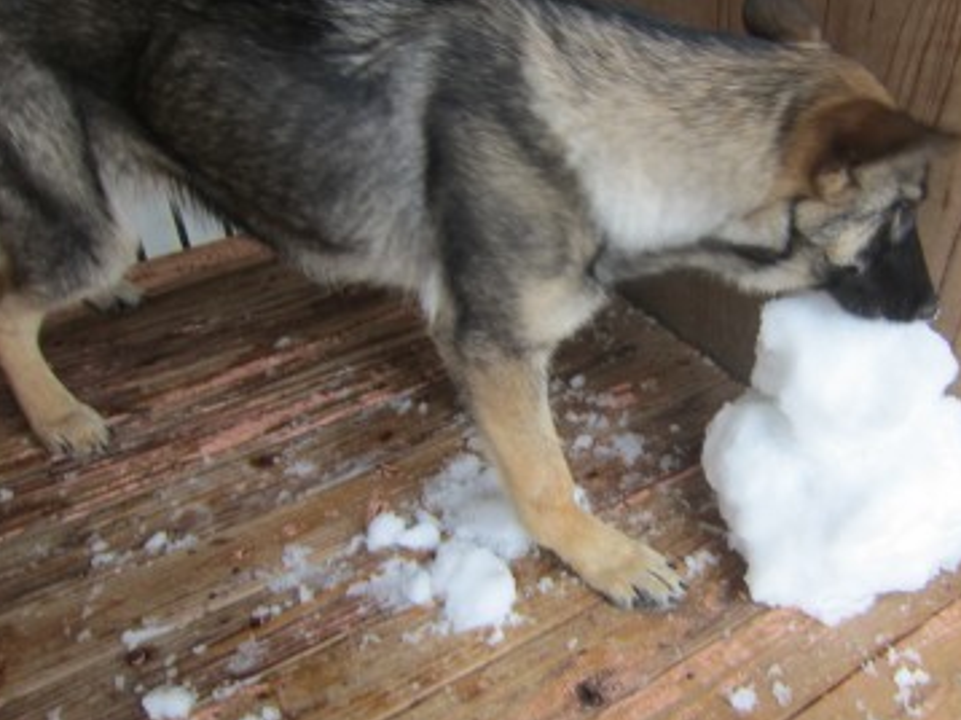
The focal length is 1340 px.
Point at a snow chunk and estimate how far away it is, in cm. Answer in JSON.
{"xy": [846, 460], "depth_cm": 107.9}
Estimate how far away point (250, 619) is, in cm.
107.5
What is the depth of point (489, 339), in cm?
105.0
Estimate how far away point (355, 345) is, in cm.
138.2
